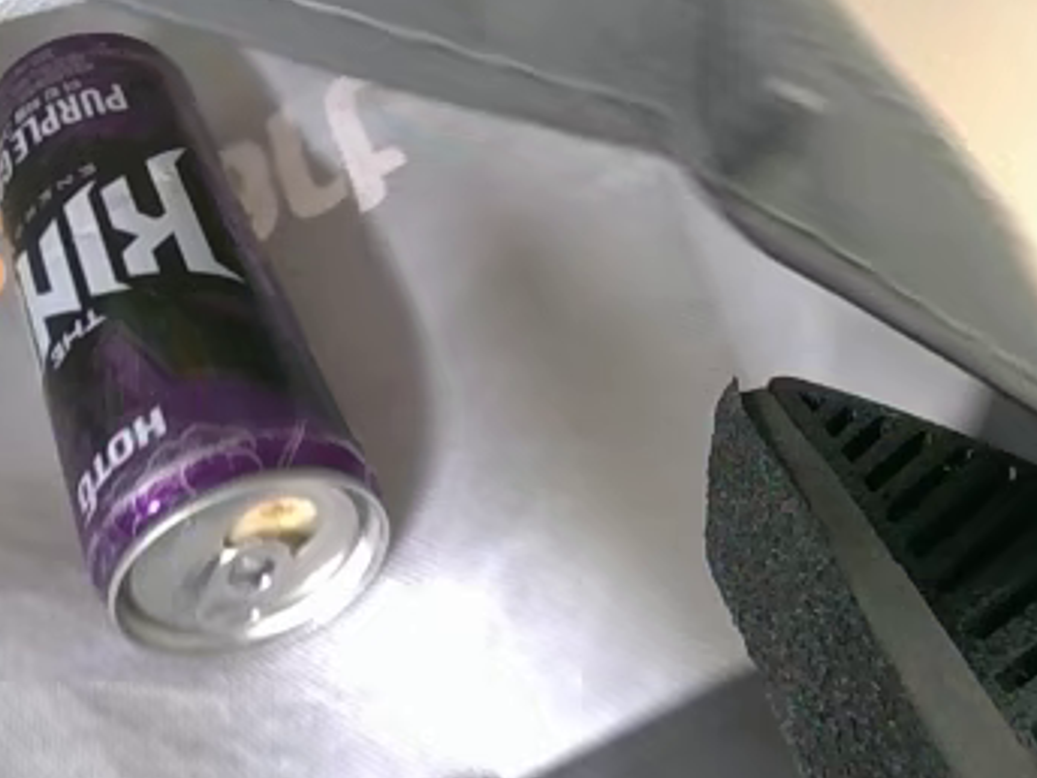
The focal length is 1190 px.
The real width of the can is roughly 5 centimetres.
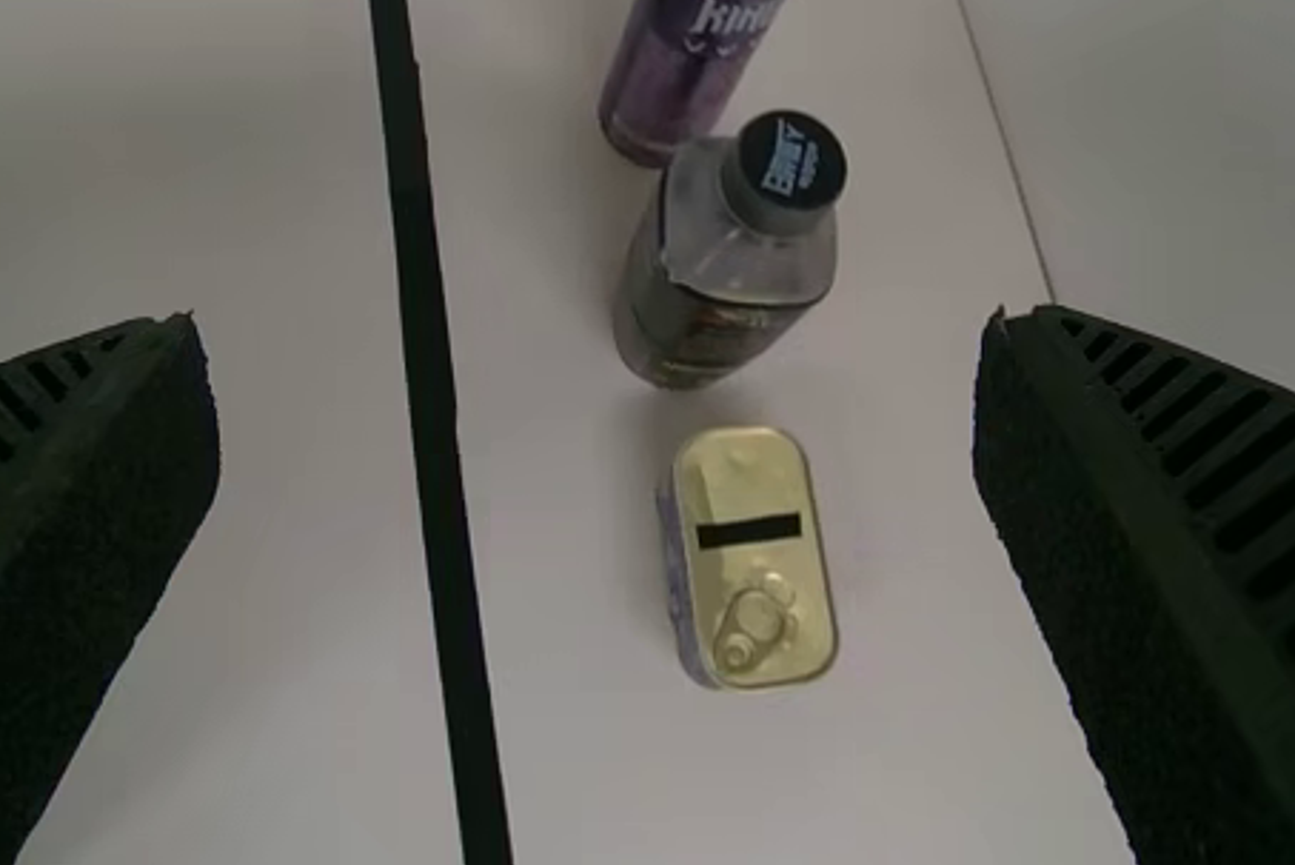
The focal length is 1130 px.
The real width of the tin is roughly 6 centimetres.
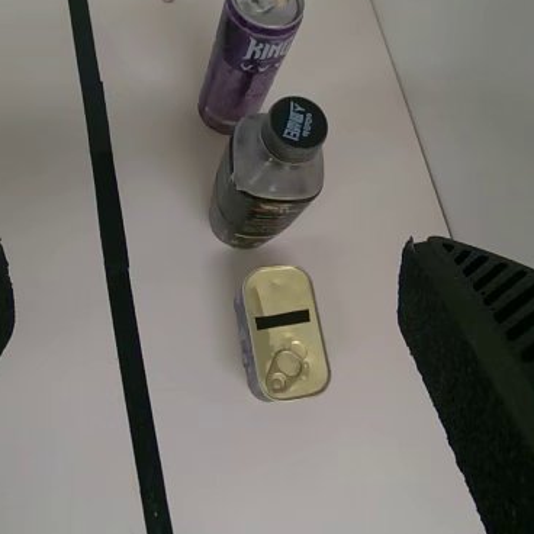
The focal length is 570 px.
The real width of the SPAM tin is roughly 6 centimetres.
